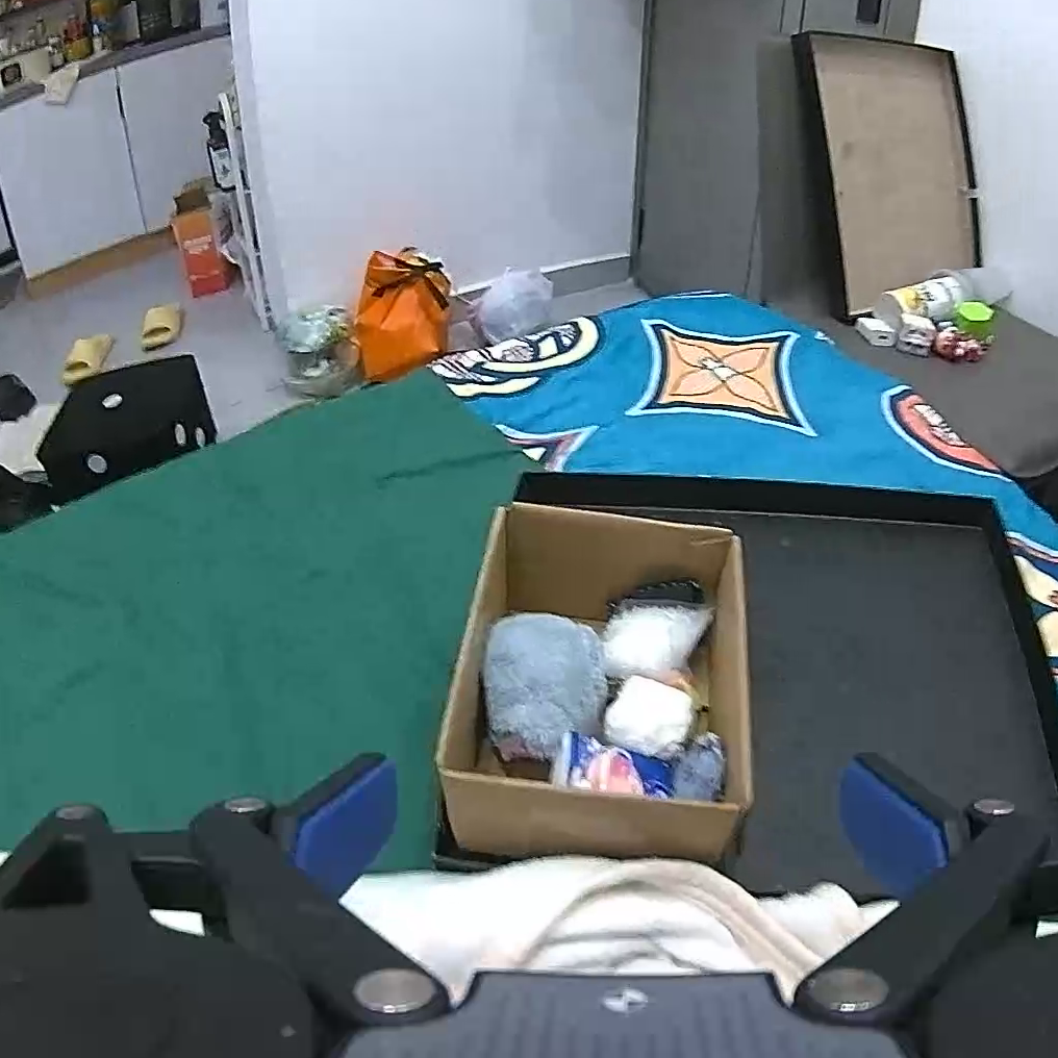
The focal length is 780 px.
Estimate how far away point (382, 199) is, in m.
1.415
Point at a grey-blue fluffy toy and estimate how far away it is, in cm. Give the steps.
Location: (544, 682)
Edges: (483, 687), (606, 687)
Apparent span = 606 − 483 = 123 px
Actual span ≈ 6.6 cm
Depth = focal length × actual span / apparent span = 780 × 6.6 / 123 = 41.9 cm
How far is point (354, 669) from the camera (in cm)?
51.1
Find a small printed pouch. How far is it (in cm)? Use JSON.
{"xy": [616, 771], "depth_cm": 39.4}
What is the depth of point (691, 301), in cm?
87.2
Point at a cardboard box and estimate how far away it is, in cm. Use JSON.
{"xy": [486, 698], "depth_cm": 41.5}
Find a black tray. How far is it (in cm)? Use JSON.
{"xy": [1028, 635], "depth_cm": 51.8}
